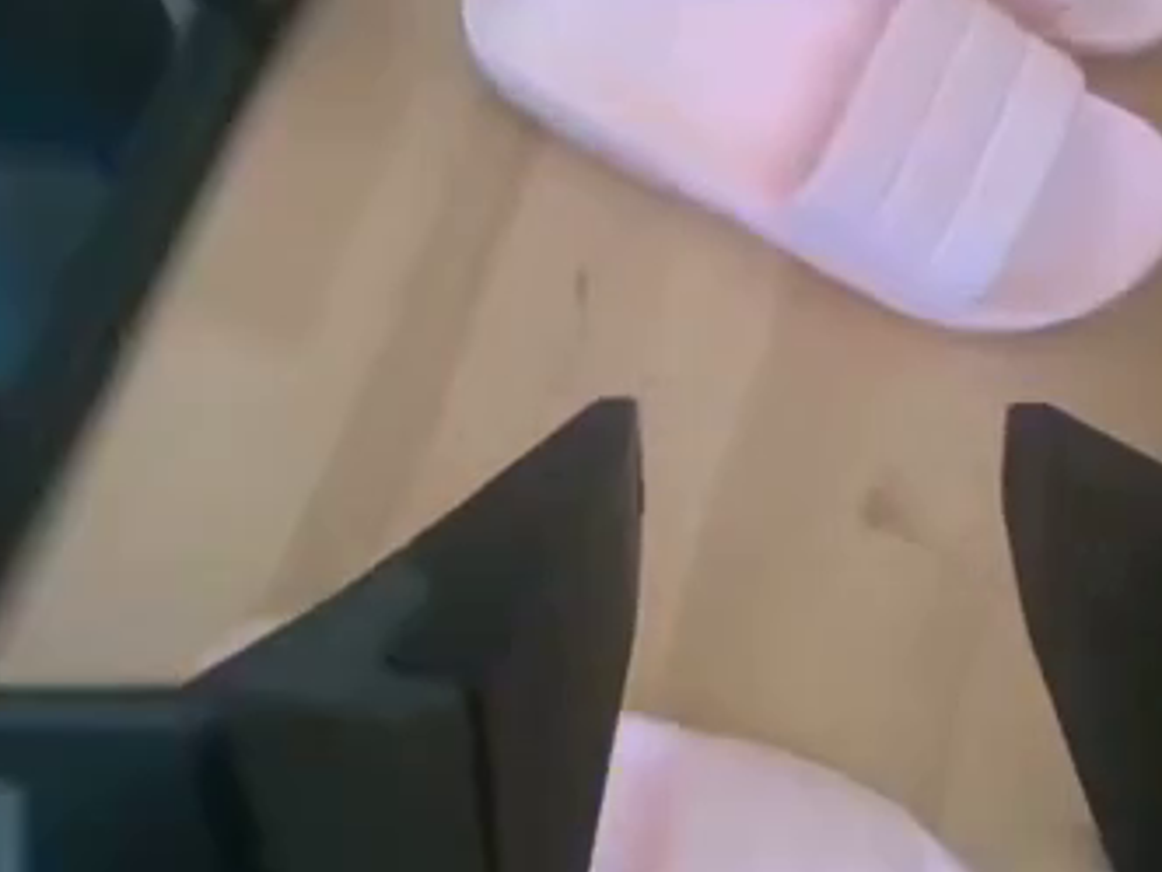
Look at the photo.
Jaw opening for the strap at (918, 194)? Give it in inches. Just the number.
2.7

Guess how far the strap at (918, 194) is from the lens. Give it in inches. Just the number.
13.8

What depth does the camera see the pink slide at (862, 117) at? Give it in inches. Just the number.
13.7

